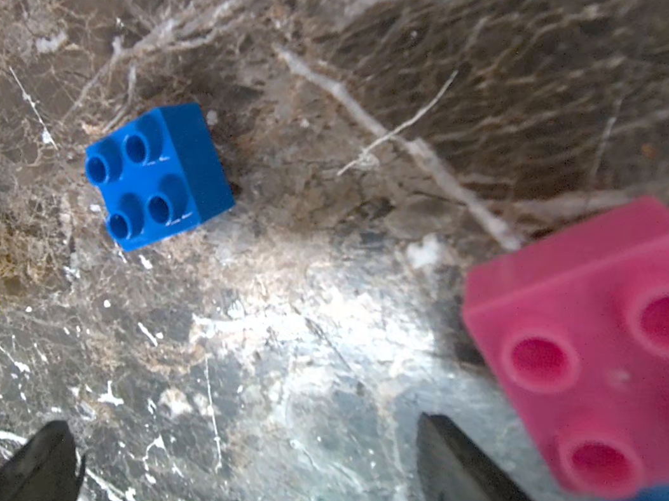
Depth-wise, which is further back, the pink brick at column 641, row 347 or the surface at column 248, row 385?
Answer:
The surface at column 248, row 385.
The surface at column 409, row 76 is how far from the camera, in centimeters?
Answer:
10.2 centimeters.
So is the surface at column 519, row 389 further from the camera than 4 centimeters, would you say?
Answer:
Yep.
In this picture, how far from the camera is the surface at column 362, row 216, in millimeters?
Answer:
117 millimeters.
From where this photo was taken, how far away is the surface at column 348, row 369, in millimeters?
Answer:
134 millimeters.
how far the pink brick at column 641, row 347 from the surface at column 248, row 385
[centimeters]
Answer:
10.9 centimeters.
